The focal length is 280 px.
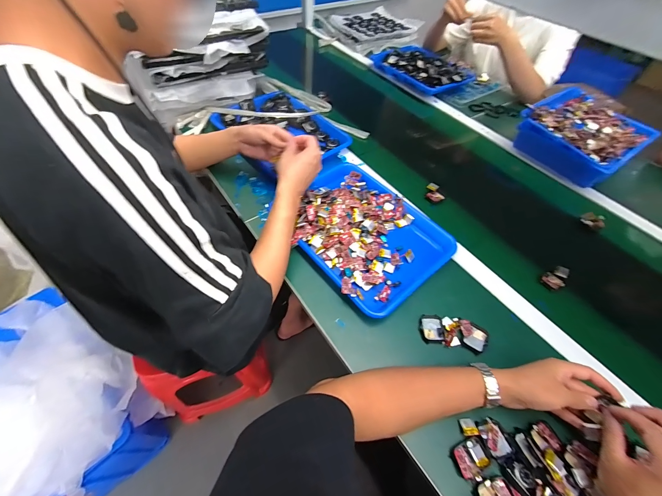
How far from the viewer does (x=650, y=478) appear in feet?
0.969

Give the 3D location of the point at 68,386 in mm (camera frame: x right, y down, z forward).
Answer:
(-671, 353, 725)

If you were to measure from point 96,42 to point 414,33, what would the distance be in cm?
121.9

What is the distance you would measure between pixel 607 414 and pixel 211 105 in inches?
38.93

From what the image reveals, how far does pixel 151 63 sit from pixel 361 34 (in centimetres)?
80.1

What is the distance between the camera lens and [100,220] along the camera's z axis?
0.833ft

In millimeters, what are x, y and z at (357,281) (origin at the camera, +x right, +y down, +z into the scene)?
(48, 61, 511)

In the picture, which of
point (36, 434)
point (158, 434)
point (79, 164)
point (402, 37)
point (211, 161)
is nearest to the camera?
point (79, 164)

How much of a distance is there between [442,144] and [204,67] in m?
0.866

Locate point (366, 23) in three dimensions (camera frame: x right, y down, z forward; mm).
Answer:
(143, -904, 1145)

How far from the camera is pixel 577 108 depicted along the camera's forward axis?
0.796 meters

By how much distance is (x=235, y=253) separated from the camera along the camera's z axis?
39.7 centimetres

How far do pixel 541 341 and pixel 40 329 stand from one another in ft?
3.702

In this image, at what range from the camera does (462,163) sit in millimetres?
1078

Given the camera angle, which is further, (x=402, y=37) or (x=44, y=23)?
(x=402, y=37)

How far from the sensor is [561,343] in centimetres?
48.4

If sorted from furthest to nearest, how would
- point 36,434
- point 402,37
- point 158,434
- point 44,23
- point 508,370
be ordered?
point 402,37, point 158,434, point 36,434, point 508,370, point 44,23

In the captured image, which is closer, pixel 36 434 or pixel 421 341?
pixel 421 341

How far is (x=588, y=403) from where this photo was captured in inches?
14.63

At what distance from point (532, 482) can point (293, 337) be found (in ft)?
2.691

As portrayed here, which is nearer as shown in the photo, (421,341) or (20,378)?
(421,341)

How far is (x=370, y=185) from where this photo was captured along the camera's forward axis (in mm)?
640

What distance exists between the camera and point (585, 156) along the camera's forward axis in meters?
0.634
